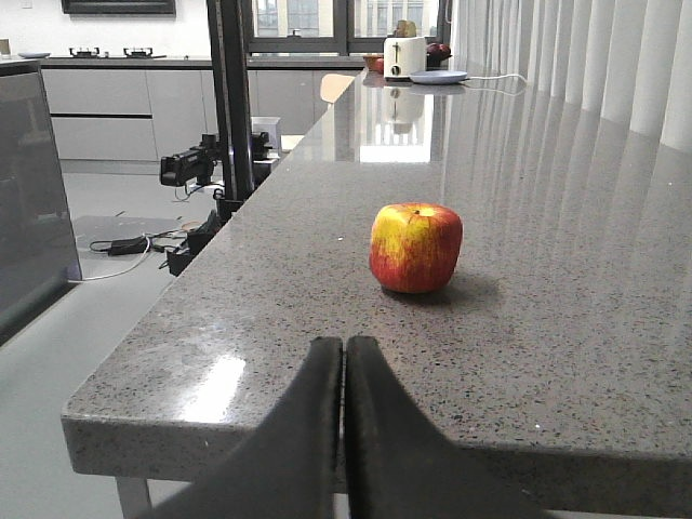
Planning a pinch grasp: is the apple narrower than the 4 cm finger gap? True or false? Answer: false
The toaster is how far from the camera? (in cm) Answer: It's 222 cm away.
